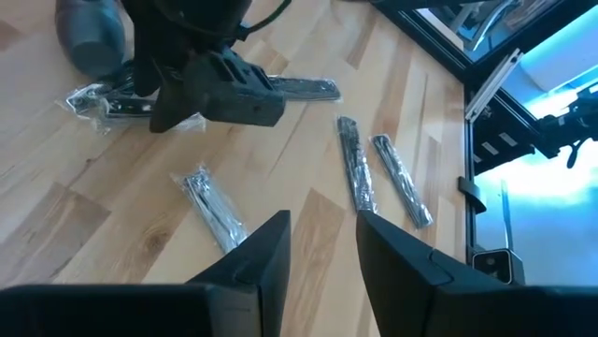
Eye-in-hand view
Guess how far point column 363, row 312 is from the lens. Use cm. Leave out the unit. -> 27.8
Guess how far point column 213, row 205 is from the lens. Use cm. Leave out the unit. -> 24.8
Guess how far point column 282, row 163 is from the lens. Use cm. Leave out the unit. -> 30.5
